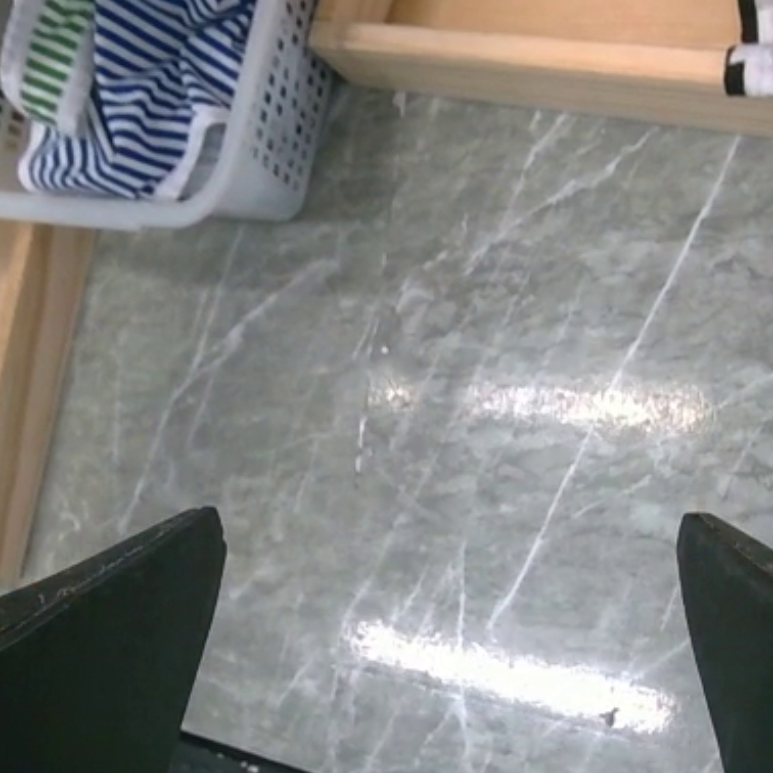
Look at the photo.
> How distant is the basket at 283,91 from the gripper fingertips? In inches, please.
15.1 in
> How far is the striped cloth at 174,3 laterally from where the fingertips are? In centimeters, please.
left 16.1 cm
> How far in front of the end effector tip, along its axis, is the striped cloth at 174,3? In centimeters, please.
37.5 cm
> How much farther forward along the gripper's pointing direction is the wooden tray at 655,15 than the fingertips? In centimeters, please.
36.2 cm
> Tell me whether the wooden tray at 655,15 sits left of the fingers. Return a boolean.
false
